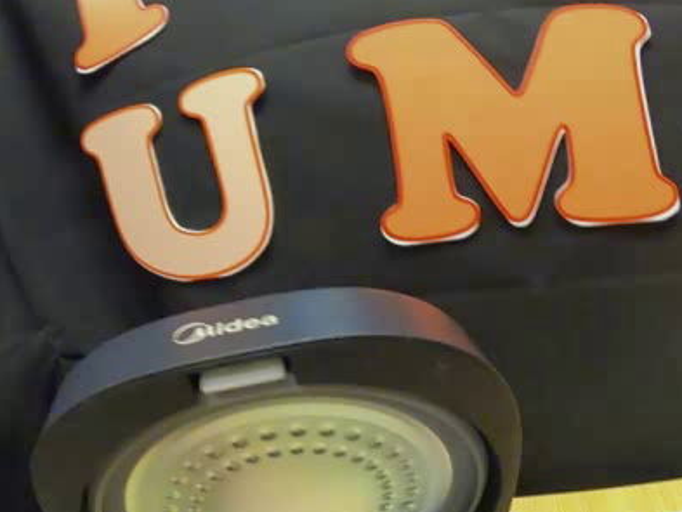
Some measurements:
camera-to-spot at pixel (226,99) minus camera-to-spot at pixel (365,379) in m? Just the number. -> 0.522
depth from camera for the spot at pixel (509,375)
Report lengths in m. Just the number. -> 0.659
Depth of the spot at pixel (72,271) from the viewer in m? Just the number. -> 0.879
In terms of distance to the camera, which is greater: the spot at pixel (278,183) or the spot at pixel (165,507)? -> spot at pixel (278,183)
